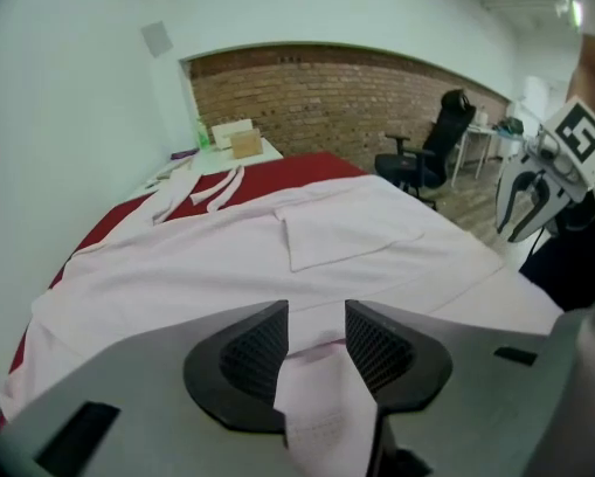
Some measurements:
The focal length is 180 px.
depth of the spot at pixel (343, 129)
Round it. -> That's 1.40 m.
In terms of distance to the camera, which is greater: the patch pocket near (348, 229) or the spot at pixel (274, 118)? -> I think the spot at pixel (274, 118).
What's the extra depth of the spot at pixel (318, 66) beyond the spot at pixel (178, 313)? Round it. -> 0.88 m more distance.
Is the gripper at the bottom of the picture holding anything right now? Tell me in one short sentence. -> It has a piece of pale, whitish fabric between its fingers.
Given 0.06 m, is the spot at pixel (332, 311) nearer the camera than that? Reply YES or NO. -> NO
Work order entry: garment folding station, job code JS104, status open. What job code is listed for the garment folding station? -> Job code JS104
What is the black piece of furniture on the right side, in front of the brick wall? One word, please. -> Chair
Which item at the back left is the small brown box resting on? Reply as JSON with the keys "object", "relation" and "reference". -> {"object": "brown box", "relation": "on", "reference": "white table"}
